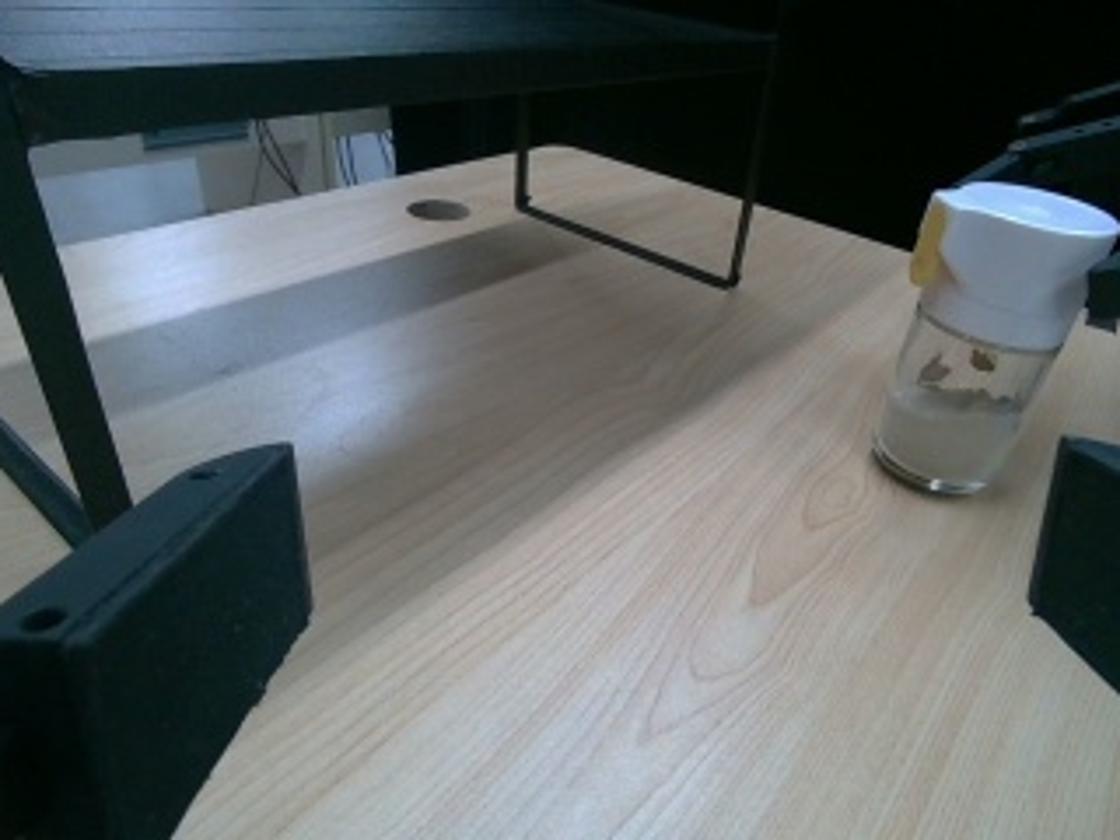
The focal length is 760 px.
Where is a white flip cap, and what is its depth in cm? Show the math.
Pixel: (981, 334)
Edges: (923, 228), (1086, 291)
Span in pixels = sqrt((1086 - 923)**2 + (291 - 228)**2) = 175 px
True span ~ 8.0 cm
Depth = focal length * true span / span in pixels = 760 * 8.0 / 175 = 34.7 cm
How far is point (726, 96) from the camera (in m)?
1.124
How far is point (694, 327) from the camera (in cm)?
60.3
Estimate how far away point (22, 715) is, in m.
0.055
